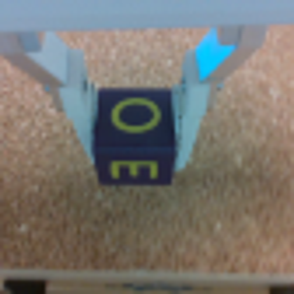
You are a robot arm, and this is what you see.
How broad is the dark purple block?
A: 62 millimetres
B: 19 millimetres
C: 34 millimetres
C
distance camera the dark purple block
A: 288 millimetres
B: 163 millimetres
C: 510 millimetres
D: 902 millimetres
B
